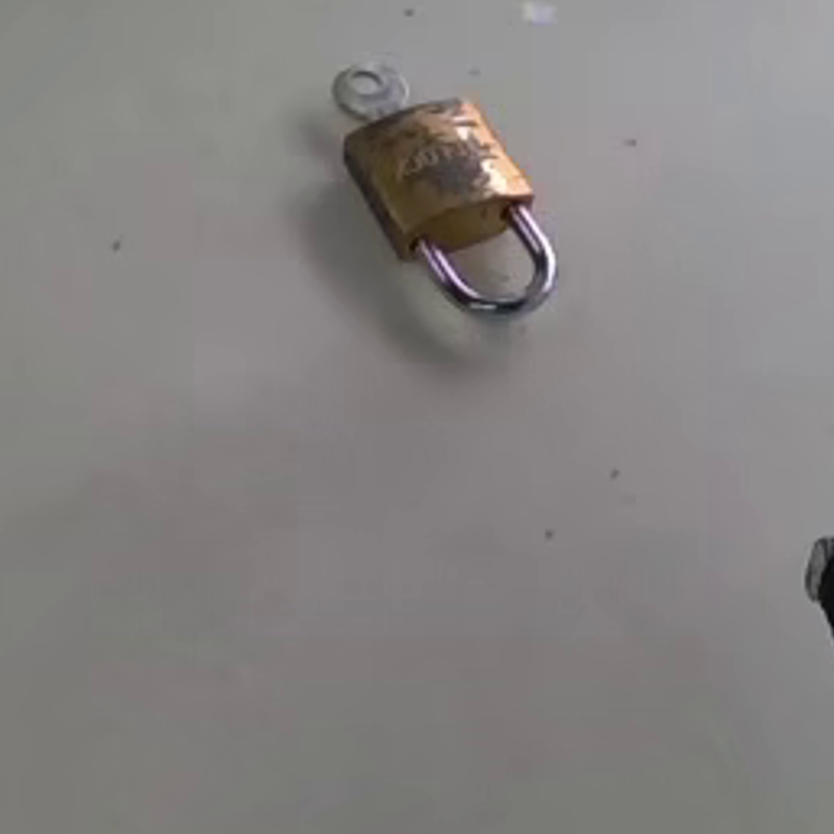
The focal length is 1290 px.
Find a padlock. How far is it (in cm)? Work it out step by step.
Position in the image: (439, 180)
Endpoints: (396, 249), (520, 172)
Size in the image = √((520 - 396)² + (249 - 172)²) = 146 px
Actual size ≈ 2.4 cm
Depth = focal length × actual size / size in the image = 1290 × 2.4 / 146 = 21.2 cm
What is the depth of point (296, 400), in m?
0.182
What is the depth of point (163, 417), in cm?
18.0
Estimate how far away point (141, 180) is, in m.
0.203
